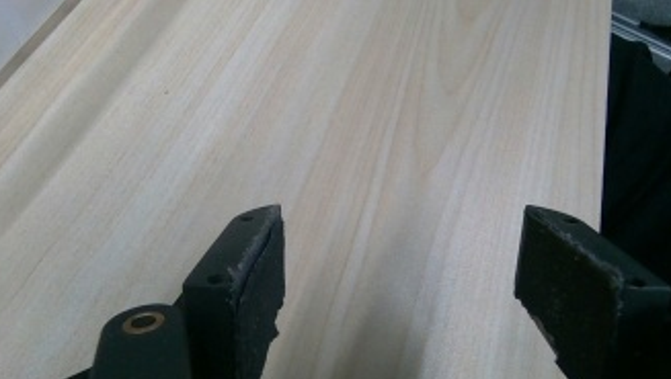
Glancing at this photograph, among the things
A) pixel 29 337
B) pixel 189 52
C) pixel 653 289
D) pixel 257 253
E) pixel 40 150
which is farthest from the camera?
pixel 189 52

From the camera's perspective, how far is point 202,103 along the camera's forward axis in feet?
0.512

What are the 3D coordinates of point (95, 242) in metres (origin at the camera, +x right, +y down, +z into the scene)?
(-0.068, 0.015, 0.130)

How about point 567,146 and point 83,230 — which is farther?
point 567,146

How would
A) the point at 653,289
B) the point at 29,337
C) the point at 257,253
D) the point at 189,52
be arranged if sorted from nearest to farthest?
the point at 653,289, the point at 257,253, the point at 29,337, the point at 189,52

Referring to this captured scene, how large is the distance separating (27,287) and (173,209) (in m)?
0.042

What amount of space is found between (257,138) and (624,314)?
0.120 meters

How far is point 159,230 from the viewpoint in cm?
13.5

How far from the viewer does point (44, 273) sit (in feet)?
0.409

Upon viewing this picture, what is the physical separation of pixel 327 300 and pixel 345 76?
8.5 centimetres

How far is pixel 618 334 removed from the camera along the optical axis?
61 millimetres

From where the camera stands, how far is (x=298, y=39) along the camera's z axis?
175 mm

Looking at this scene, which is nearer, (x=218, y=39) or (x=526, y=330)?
(x=526, y=330)

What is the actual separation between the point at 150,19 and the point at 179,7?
12 millimetres

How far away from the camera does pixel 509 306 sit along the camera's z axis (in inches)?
5.48

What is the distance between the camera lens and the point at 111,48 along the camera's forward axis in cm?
16.0

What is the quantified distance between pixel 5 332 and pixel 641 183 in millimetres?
305

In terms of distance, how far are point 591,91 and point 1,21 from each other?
21.3 centimetres

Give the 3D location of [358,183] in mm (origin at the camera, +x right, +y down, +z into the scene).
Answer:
(8, -2, 151)

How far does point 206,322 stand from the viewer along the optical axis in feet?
0.225

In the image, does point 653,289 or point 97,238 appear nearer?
point 653,289

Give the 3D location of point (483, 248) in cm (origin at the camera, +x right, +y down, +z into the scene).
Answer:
(5.0, 2.0, 14.7)

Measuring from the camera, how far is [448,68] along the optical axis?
0.181 m
